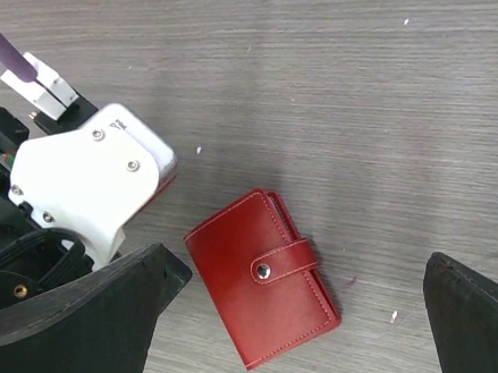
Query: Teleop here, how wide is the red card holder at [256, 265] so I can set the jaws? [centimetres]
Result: Approx. 7.8 centimetres.
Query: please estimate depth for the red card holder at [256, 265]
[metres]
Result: Approx. 0.291 metres.
